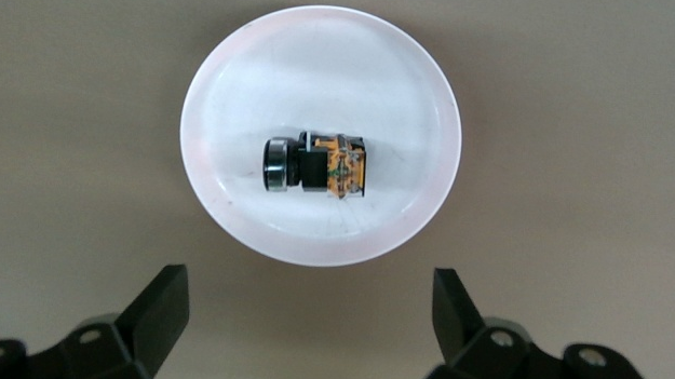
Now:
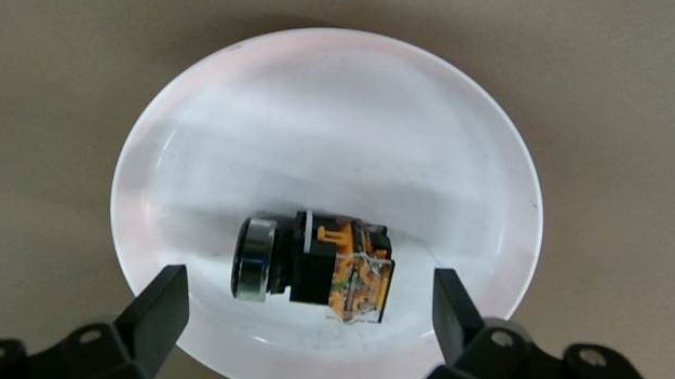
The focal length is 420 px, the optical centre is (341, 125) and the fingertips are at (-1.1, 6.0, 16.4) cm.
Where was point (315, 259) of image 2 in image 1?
[314, 155]
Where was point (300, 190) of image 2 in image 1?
[301, 118]
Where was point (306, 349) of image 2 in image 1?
[318, 232]
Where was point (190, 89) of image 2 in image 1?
[221, 58]
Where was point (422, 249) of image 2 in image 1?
[389, 150]
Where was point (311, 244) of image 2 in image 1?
[311, 148]
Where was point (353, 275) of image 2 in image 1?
[341, 164]
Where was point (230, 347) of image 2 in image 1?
[268, 235]
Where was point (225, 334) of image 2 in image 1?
[263, 228]
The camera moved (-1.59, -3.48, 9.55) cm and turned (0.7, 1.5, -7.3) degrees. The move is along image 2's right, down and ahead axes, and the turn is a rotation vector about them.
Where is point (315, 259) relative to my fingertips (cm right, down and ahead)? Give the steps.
Same point in image 1: (314, 155)
Lens distortion: small
With the camera's turn undone = (314, 155) rotated by (-0.7, -1.5, 7.3) degrees = (299, 156)
Shift in y = 156 - 259 = -103 px
Pixels from centre = 156 - 125 = 31 px
Depth = (focal length * move down - pixels from centre * move ahead) / shift = (420 * (-3.48) - 31 * 9.55) / (-103) = (-1461.6 - 296.05) / (-103) = -1757.65 / (-103) = 17.1 cm
Right of the camera = (x - centre x) * depth / focal length = (315 - 341) * 17.1 / 420 = -1.1 cm
Down from the camera = (y - centre y) * depth / focal length = (259 - 125) * 17.1 / 420 = 5.5 cm
Offset = (right, down, depth) - fingertips = (-1.1, 5.5, 17.1) - (-1.1, 6.0, 16.4) = (0.0, -0.5, 0.7) cm
Would the fingertips close on that exact spot? maybe
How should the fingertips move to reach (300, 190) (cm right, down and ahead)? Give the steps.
Same point in image 1: (301, 118)
Lens distortion: small
With the camera's turn undone = (301, 118) rotated by (-0.7, -1.5, 7.3) degrees = (291, 117)
Shift in y = 117 - 190 = -73 px
Pixels from centre = 117 - 125 = -8 px
Depth = (focal length * move down - pixels from centre * move ahead) / shift = (420 * (-3.48) - (-8) * 9.55) / (-73) = (-1461.6 - (-76.4)) / (-73) = -1385.2 / (-73) = 19.0 cm
Right of the camera = (x - centre x) * depth / focal length = (300 - 341) * 19.0 / 420 = -1.9 cm
Down from the camera = (y - centre y) * depth / focal length = (190 - 125) * 19.0 / 420 = 2.9 cm
Offset = (right, down, depth) - fingertips = (-1.9, 2.9, 19.0) - (-1.1, 6.0, 16.4) = (-0.8, -3.1, 2.6) cm
Would the fingertips close on that exact spot? no
